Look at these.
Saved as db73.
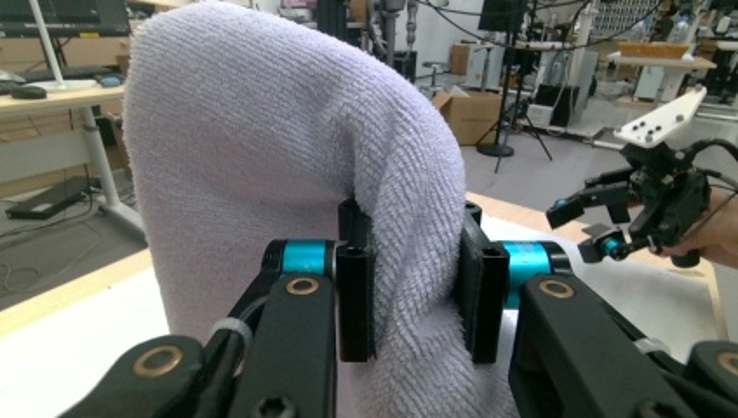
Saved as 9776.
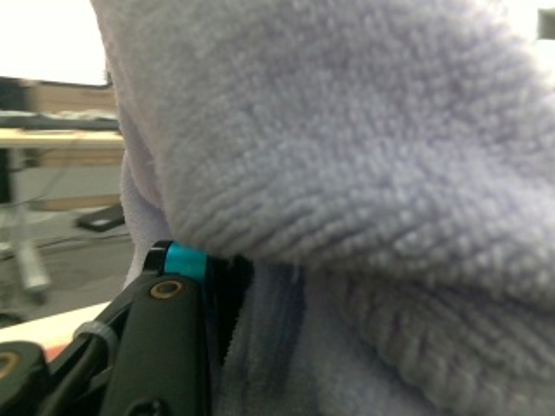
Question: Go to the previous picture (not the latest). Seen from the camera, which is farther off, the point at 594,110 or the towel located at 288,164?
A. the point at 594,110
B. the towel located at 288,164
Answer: A

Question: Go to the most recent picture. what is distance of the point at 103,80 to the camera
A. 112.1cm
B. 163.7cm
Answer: B

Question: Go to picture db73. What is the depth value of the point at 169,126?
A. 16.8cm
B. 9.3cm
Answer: B

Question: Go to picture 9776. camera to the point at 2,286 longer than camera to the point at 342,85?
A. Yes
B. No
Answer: A

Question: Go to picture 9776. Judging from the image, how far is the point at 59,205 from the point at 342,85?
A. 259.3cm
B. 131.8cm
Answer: A

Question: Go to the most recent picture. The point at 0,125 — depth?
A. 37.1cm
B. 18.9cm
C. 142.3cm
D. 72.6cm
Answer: C

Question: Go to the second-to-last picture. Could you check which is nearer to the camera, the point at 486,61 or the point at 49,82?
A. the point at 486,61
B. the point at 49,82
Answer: B

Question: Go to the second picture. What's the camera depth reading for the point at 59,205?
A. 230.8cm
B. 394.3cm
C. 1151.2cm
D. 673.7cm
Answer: A

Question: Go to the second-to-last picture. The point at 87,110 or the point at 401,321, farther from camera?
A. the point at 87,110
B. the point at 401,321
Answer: A

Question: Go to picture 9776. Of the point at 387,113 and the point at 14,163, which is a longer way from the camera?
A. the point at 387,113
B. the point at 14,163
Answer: B

